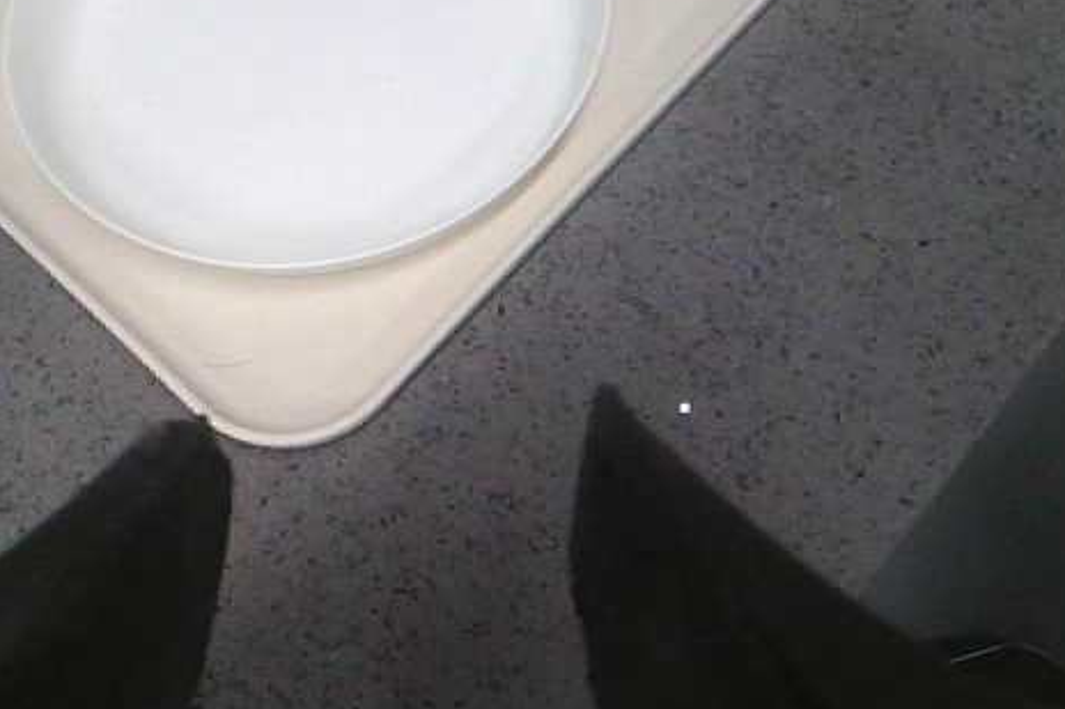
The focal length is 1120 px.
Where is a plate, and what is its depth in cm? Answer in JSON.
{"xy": [311, 28], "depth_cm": 35.8}
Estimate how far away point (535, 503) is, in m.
0.282
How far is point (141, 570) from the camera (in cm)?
9.5
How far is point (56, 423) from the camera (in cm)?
30.5
